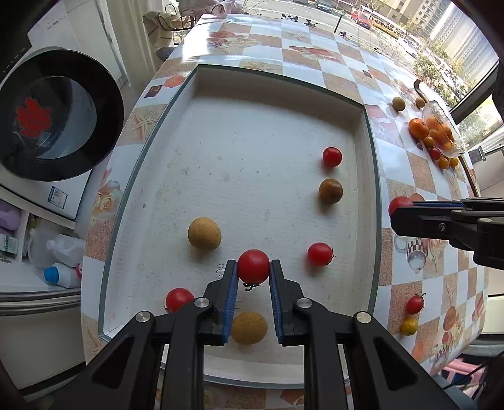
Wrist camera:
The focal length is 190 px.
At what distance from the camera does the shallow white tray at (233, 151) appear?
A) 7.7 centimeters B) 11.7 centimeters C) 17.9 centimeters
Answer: C) 17.9 centimeters
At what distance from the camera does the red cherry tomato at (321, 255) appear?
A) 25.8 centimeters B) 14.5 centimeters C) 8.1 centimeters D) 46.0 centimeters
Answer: B) 14.5 centimeters
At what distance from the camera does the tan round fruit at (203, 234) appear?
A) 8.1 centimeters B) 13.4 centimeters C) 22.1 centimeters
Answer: B) 13.4 centimeters
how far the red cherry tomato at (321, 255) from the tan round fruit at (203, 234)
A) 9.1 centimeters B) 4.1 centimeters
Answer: A) 9.1 centimeters
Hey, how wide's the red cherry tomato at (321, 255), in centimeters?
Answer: 2.0 centimeters
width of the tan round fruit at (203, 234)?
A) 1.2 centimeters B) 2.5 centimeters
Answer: B) 2.5 centimeters
